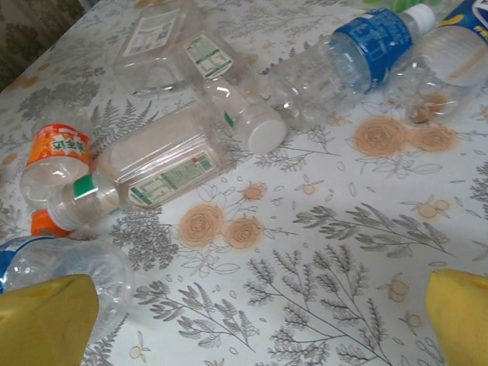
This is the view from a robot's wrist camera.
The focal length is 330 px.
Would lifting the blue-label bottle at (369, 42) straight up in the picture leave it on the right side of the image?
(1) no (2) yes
(2)

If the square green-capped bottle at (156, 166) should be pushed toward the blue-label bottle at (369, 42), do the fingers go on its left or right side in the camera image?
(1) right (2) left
(2)

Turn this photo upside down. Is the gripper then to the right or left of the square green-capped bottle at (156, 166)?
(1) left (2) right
(1)

